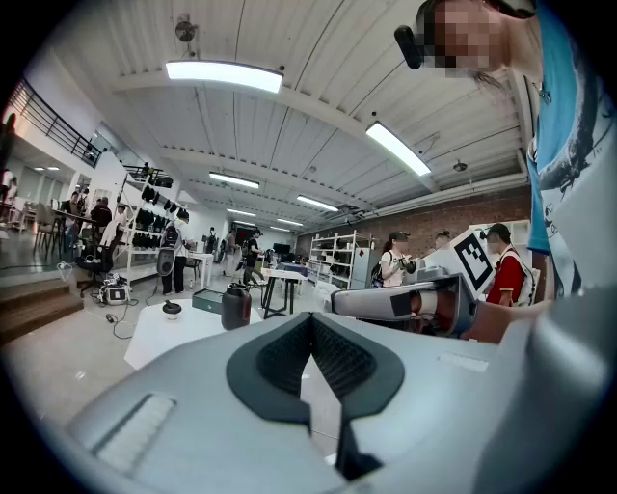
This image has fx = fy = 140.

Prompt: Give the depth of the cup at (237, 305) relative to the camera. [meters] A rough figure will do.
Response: 0.5 m

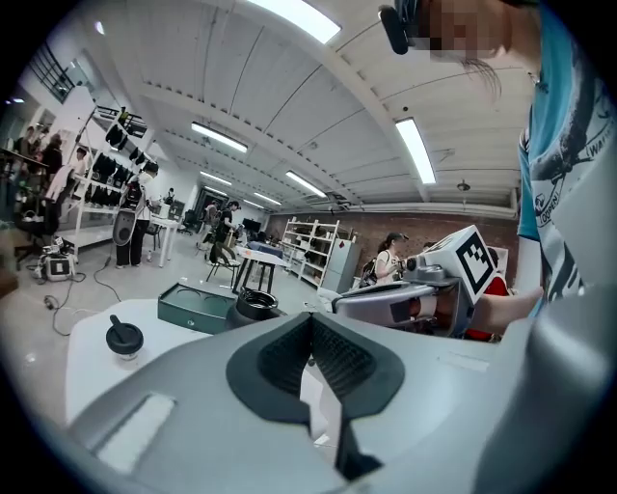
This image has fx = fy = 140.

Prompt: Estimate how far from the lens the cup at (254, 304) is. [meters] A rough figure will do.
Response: 0.3 m

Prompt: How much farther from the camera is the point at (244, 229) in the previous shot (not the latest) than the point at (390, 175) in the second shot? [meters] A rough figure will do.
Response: 2.3 m

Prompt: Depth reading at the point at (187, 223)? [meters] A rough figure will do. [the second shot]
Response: 4.0 m

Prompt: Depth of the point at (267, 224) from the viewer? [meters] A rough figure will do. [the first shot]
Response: 5.1 m

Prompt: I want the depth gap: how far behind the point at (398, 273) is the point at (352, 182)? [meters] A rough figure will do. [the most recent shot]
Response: 1.8 m

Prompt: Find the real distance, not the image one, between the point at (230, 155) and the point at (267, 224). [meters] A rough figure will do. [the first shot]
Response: 2.9 m

